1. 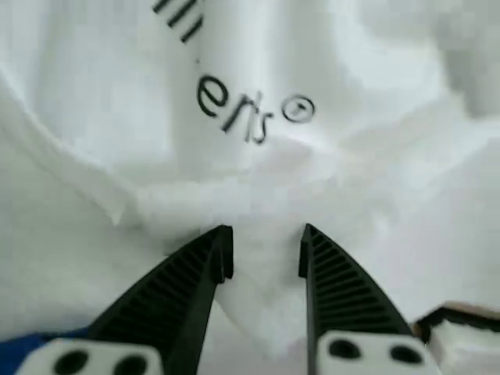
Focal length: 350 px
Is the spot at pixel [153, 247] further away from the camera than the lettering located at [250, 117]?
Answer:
yes
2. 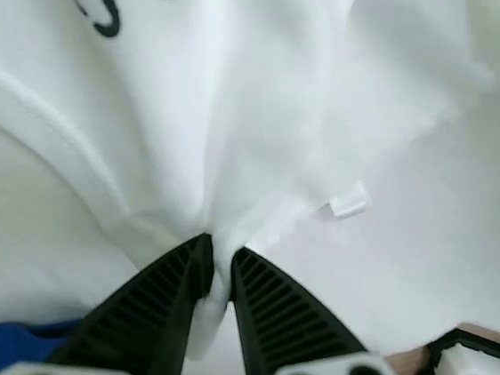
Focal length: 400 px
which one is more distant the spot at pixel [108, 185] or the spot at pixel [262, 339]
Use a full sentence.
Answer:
Between the spot at pixel [262, 339] and the spot at pixel [108, 185], the one that lies farther from the camera is the spot at pixel [108, 185].
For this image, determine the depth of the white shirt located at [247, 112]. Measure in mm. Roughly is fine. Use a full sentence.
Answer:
The estimated depth of the white shirt located at [247, 112] from the camera is 143 mm.
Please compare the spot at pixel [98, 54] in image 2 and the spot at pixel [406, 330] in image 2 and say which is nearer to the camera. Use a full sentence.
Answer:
For the spot at pixel [98, 54] in image 2 versus the spot at pixel [406, 330] in image 2, closer to the camera is the spot at pixel [98, 54] in image 2.
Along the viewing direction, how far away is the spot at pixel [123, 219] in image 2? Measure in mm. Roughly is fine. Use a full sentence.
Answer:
The spot at pixel [123, 219] in image 2 has a depth from the camera of 153 mm.
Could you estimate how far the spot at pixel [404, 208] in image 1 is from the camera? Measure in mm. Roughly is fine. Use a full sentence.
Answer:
The distance from the camera to the spot at pixel [404, 208] in image 1 is 152 mm.
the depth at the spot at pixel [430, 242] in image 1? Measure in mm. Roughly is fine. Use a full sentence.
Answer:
Along the camera's viewing axis, the spot at pixel [430, 242] in image 1 is 164 mm out.
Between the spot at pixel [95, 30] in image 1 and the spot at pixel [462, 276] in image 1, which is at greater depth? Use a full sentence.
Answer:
Of the spot at pixel [95, 30] in image 1 and the spot at pixel [462, 276] in image 1, the more remote from the camera is the spot at pixel [462, 276] in image 1.
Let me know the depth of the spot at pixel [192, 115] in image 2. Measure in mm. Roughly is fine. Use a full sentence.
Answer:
The camera depth at the spot at pixel [192, 115] in image 2 is 139 mm.
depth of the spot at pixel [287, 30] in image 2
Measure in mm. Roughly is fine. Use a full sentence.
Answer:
The photo places the spot at pixel [287, 30] in image 2 at a depth of 134 mm.
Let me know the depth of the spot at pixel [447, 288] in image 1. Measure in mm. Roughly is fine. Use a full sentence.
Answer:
In camera coordinates, the spot at pixel [447, 288] in image 1 has a depth of 182 mm.
